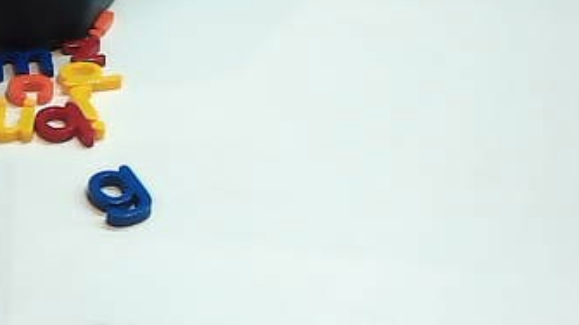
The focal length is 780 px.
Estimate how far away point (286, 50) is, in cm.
46.4
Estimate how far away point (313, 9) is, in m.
0.515
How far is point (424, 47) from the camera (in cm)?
48.0
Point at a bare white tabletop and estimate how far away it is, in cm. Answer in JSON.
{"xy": [394, 210], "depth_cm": 34.8}
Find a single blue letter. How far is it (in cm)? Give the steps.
Pixel: (120, 194)
Opposite edges: (100, 211), (141, 182)
Span in the image = sqrt((141 - 100)^2 + (211 - 182)^2) = 50 px
True span: about 2.3 cm
Depth = focal length * true span / span in the image = 780 * 2.3 / 50 = 35.9 cm
